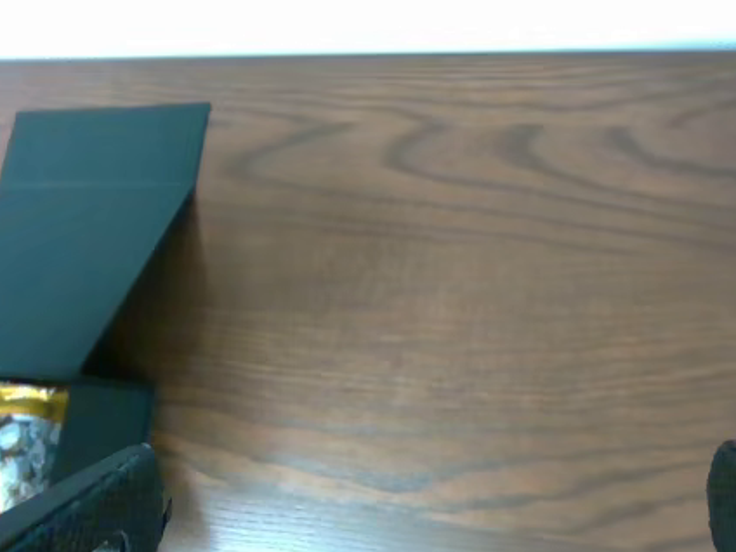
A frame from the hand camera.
### Camera-wise, the spot at x=479, y=424 or the spot at x=183, y=219, which is closer?
the spot at x=479, y=424

### Say how far the spot at x=585, y=514 is from the spot at x=632, y=197. Round it.
22 cm

### Looking at this photo, would you say the spot at x=316, y=431 is nearer to the camera than the spot at x=585, y=514?
no

### Let me check the distance from the spot at x=316, y=431 to the spot at x=183, y=219. Round it.
21 cm

